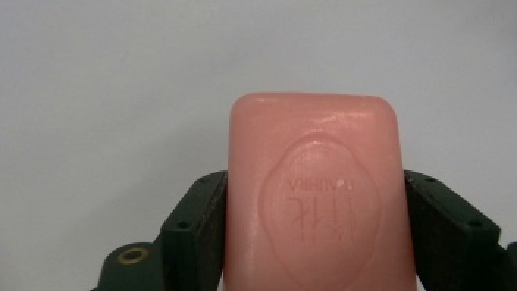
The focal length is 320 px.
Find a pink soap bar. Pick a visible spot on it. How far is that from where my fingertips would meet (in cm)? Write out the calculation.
Where the fingertips would meet: pixel (307, 197), depth ~ 11.4 cm
Pink soap bar: pixel (320, 284), depth ~ 7.9 cm
Ahead = object depth - fingertip depth = 7.9 - 11.4 = -3.5 cm
Right of the fingertips ~ 0.0 cm
Down from the fingertips ~ 1.9 cm
Straight-line distance = sqrt(ahead**2 + right**2 + down**2) = sqrt((-3.5)**2 + 0.0**2 + 1.9**2) = 4.0 cm
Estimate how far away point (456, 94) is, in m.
0.189
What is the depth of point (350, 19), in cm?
20.6
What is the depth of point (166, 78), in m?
0.183
